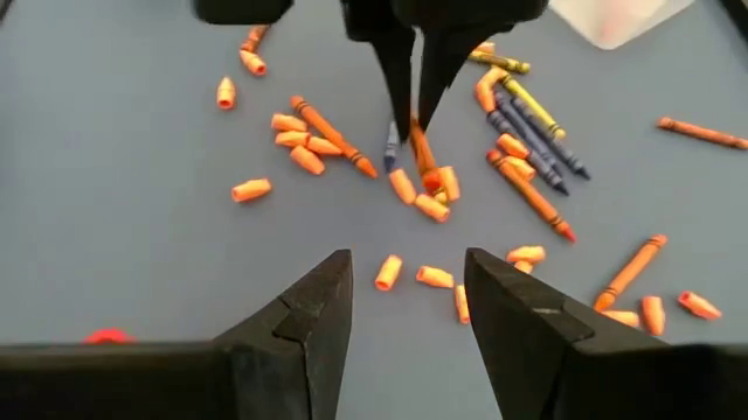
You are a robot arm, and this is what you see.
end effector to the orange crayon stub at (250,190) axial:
0.15 m
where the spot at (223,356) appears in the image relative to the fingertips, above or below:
Below
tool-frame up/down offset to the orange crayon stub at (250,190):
0.02 m down
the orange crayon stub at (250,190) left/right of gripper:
Left
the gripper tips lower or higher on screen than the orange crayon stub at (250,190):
Lower
